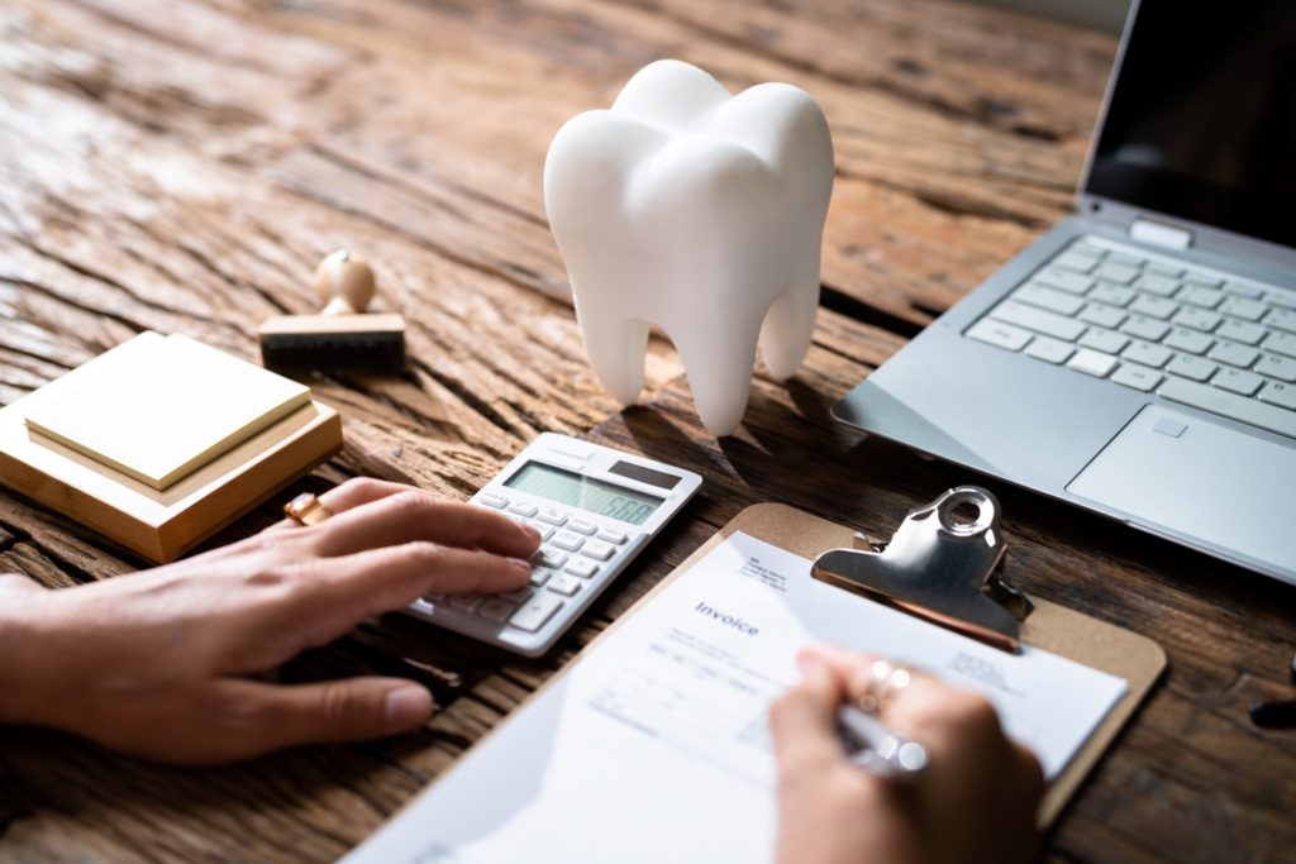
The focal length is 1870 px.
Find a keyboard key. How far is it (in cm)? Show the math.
Position in the image: (1038, 320)
Opposite edges: (994, 308), (1082, 332)
Apparent span = sqrt((1082 - 994)^2 + (332 - 308)^2) = 91 px
Physical span: about 4.8 cm
Depth = focal length * physical span / apparent span = 1870 * 4.8 / 91 = 98.6 cm
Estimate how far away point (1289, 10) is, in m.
0.957
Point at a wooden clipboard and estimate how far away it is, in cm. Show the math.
Position in the image: (1038, 634)
Opposite edges: (722, 530), (1142, 701)
Apparent span = sqrt((1142 - 722)^2 + (701 - 530)^2) = 453 px
Physical span: about 18.9 cm
Depth = focal length * physical span / apparent span = 1870 * 18.9 / 453 = 78.0 cm
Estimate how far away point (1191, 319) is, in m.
0.965
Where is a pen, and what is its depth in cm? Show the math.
Position in the image: (878, 745)
Opposite edges: (838, 717), (920, 771)
Apparent span = sqrt((920 - 838)^2 + (771 - 717)^2) = 98 px
Physical span: about 3.6 cm
Depth = focal length * physical span / apparent span = 1870 * 3.6 / 98 = 68.7 cm
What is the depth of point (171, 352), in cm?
90.5
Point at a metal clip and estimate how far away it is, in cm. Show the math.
Position in the image: (937, 569)
Opposite edges: (823, 553), (1028, 600)
Apparent span = sqrt((1028 - 823)^2 + (600 - 553)^2) = 210 px
Physical span: about 8.9 cm
Depth = focal length * physical span / apparent span = 1870 * 8.9 / 210 = 79.3 cm
